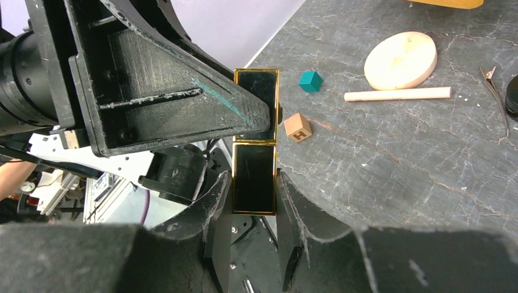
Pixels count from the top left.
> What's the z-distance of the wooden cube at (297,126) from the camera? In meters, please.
0.400
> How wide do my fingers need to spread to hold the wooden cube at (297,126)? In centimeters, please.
4.0
